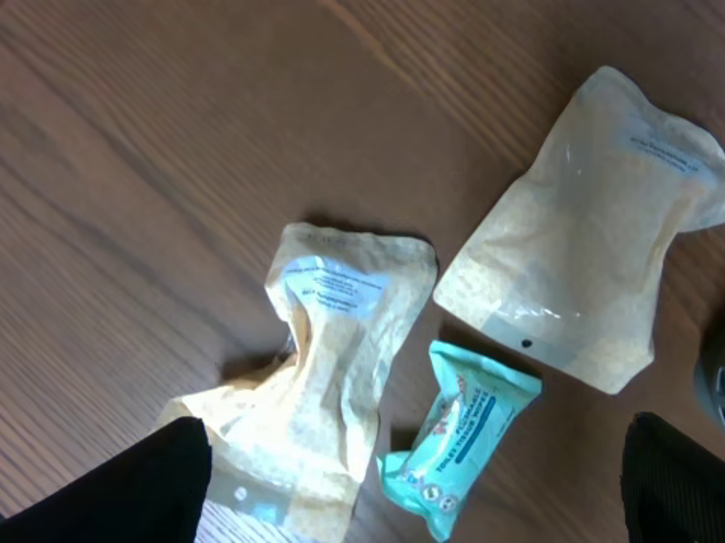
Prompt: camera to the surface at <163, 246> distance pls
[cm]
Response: 38.3 centimetres

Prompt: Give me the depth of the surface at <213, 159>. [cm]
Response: 38.4 centimetres

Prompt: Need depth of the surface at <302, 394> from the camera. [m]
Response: 0.320 metres

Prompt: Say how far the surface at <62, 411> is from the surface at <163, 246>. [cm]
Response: 14.7 centimetres

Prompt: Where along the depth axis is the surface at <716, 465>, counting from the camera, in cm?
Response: 7.2 centimetres

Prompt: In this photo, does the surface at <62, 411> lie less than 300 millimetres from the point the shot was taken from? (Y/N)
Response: N

